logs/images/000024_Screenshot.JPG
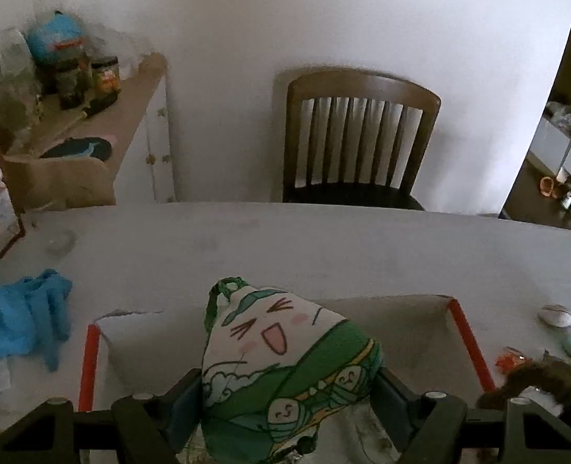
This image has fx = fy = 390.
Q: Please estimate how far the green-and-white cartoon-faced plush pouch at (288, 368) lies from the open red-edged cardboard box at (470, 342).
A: 19.0cm.
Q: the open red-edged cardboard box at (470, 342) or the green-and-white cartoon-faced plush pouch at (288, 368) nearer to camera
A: The green-and-white cartoon-faced plush pouch.
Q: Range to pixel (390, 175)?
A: 118.2cm.
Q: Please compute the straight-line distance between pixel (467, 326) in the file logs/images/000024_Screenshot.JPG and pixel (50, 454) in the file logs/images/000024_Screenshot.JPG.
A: 27.6cm.
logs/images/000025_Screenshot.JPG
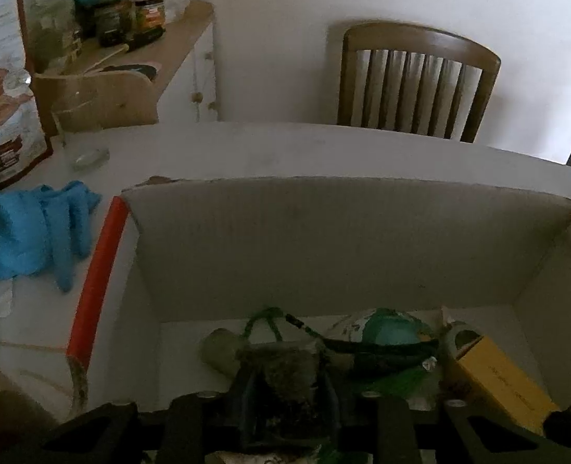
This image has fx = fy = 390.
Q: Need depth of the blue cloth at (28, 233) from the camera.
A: 26.0cm.
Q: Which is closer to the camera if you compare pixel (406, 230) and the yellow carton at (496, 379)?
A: The yellow carton at (496, 379).
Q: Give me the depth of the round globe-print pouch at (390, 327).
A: 17.8cm.
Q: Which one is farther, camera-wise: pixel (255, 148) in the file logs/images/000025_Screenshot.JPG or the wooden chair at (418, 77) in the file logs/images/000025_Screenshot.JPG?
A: The wooden chair at (418, 77) in the file logs/images/000025_Screenshot.JPG.
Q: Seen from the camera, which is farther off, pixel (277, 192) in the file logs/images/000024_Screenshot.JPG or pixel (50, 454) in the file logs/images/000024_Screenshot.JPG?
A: Pixel (277, 192) in the file logs/images/000024_Screenshot.JPG.
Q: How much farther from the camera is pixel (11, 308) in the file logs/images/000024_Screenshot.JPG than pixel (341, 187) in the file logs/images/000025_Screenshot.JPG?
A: 11.3cm.
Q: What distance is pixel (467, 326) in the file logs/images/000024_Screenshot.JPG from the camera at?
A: 26.3cm.
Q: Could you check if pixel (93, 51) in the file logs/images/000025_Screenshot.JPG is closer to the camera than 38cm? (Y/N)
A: N.
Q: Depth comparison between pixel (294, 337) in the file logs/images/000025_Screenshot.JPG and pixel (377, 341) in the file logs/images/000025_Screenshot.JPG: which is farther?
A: Pixel (294, 337) in the file logs/images/000025_Screenshot.JPG.
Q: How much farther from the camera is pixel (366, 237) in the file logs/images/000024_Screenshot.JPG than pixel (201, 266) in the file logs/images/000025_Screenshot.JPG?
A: 27.9cm.
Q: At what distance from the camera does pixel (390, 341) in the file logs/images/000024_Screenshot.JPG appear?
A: 30.7cm.
